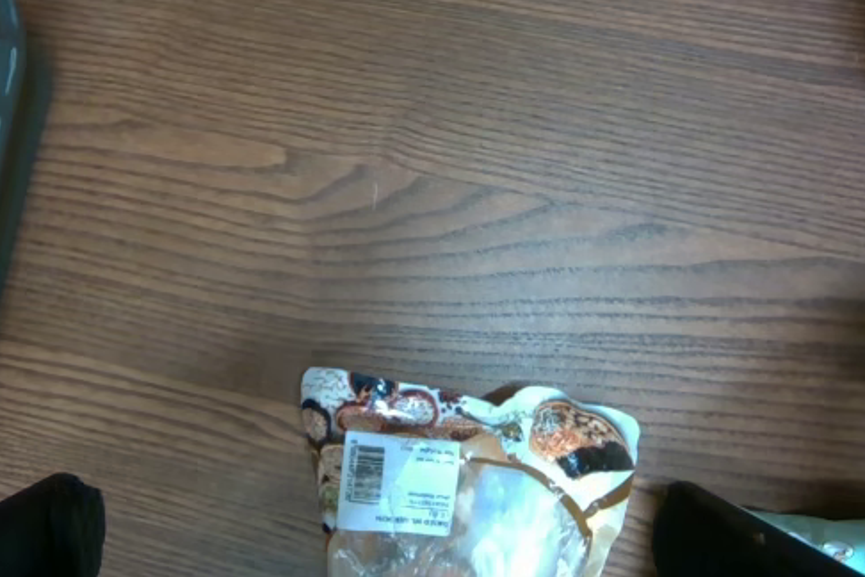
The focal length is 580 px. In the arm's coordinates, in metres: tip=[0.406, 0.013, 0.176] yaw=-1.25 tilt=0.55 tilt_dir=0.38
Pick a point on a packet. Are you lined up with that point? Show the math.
Packet: at (472, 488)
Spot straight below the gripper: (383, 415)
Offset right in the image ≈ 0.038 m
Offset up in the image ≈ -0.031 m
Image right, in the arm's axes = (cos(yaw), sin(yaw)) = (cos(-1.25), sin(-1.25)) = (0.315, -0.949)
Image up, in the arm's axes = (-sin(yaw), cos(yaw)) = (0.949, 0.315)
Move = offset right · image right + offset up · image up = 0.038 · (0.315, -0.949) + (-0.031) · (0.949, 0.315) = (-0.017, -0.046) m
New position = tip + move = (0.406, 0.013) + (-0.017, -0.046) = (0.389, -0.033) m
Length of the move = √((-0.017)² + (-0.046)²) = 0.049 m
Lined up (within 0.02 m)? 0.049 ≥ 0.02, so no
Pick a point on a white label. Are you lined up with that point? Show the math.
White label: at (397, 471)
Spot straight below the gripper: (383, 415)
Offset right in the image ≈ 0.006 m
Offset up in the image ≈ -0.022 m
Image right, in the arm's axes = (cos(yaw), sin(yaw)) = (cos(-1.25), sin(-1.25)) = (0.315, -0.949)
Image up, in the arm's axes = (-sin(yaw), cos(yaw)) = (0.949, 0.315)
Move = offset right · image right + offset up · image up = 0.006 · (0.315, -0.949) + (-0.022) · (0.949, 0.315) = (-0.019, -0.013) m
New position = tip + move = (0.406, 0.013) + (-0.019, -0.013) = (0.387, 0.000) m
Length of the move = √((-0.019)² + (-0.013)²) = 0.023 m
Lined up (within 0.02 m)? 0.023 ≥ 0.02, so no
